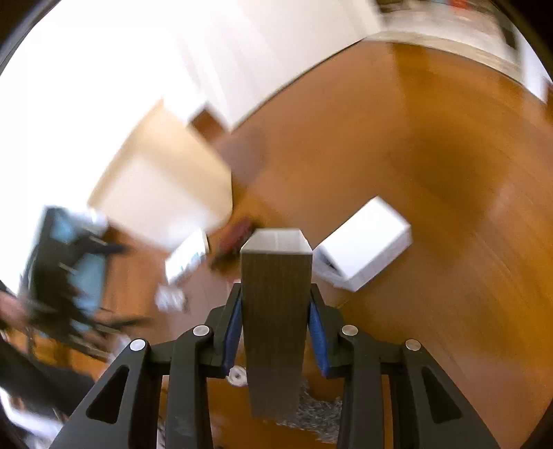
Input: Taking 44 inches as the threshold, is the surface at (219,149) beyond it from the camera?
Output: nope
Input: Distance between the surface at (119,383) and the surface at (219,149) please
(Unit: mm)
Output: Somewhere around 673 millimetres.
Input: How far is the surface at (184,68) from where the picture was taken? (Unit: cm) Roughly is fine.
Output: 45 centimetres or so.
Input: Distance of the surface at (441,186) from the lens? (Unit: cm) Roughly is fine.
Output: About 23 centimetres from the camera.
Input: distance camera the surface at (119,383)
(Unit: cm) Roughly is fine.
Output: Approximately 4 centimetres.
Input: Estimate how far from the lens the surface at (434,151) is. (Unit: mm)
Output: Estimated at 258 millimetres.
